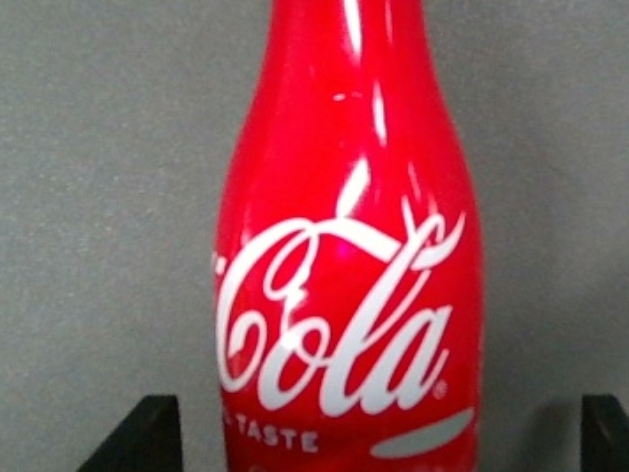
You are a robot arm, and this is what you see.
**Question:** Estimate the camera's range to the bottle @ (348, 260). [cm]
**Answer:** 11.1 cm

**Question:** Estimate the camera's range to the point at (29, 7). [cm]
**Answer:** 16.6 cm

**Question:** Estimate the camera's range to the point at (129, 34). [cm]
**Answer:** 16.3 cm

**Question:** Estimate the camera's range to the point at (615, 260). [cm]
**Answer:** 15.1 cm

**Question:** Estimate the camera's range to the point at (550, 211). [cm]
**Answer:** 15.2 cm

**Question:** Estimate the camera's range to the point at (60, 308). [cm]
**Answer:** 17.7 cm

